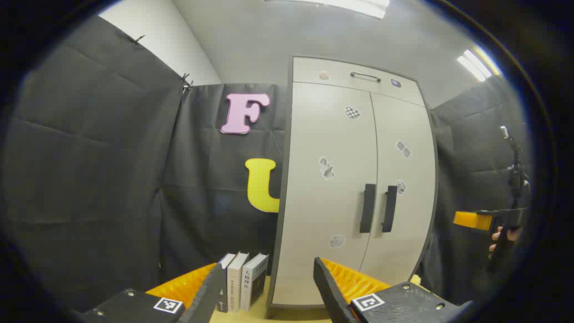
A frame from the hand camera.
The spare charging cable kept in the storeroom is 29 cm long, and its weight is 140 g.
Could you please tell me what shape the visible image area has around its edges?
Rounded, with dark corners

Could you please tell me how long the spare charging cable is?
29 cm

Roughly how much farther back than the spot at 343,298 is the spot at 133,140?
about 26.1 inches

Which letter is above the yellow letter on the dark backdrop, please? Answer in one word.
F

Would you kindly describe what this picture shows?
A fisheye view shows a pale double-door cabinet with stickers, a few upright books beside it, and pink and yellow letters on a dark backdrop, with orange-padded gripper fingers in the foreground.

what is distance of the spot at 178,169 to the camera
about 39.7 inches

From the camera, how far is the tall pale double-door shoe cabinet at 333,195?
about 19.5 inches

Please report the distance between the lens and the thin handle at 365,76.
about 23.0 inches

